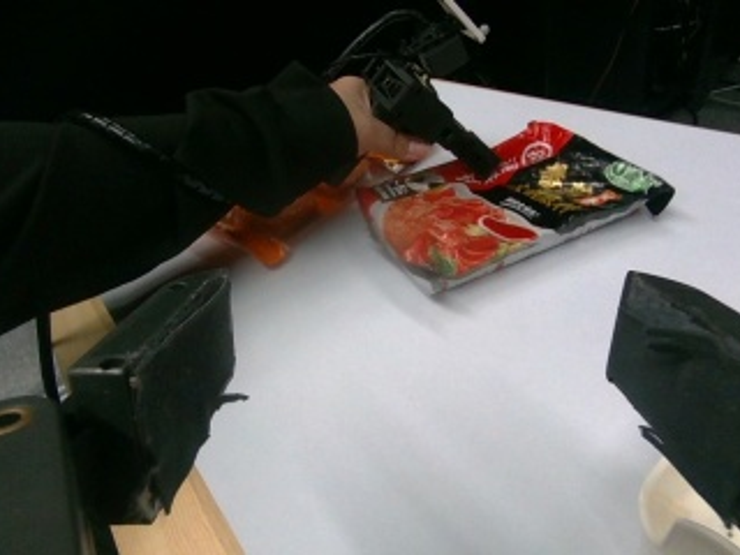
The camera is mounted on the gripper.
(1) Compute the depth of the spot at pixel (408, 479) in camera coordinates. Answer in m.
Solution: 0.258 metres
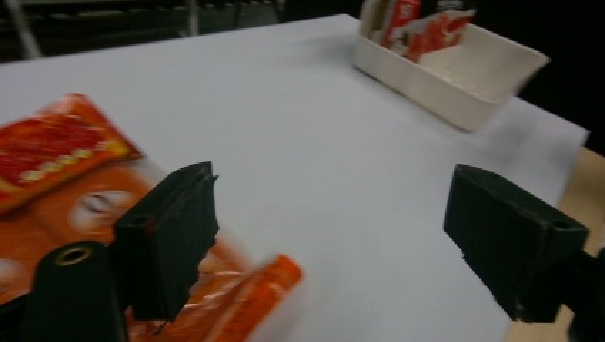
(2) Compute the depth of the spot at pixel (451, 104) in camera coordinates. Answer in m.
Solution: 0.397 metres
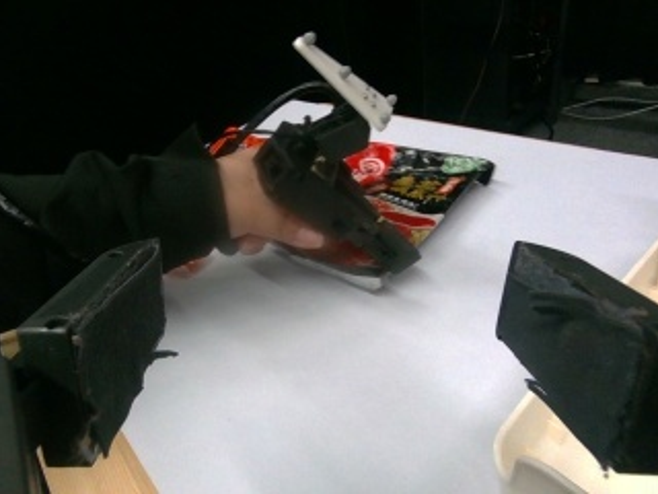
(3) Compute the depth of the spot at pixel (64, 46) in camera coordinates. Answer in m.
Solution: 0.972 metres
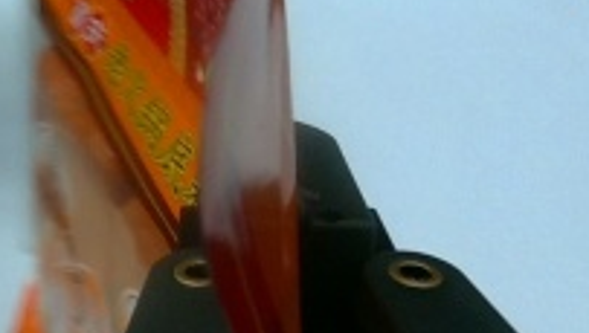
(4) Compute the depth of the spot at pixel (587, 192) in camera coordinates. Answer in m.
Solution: 0.361 metres
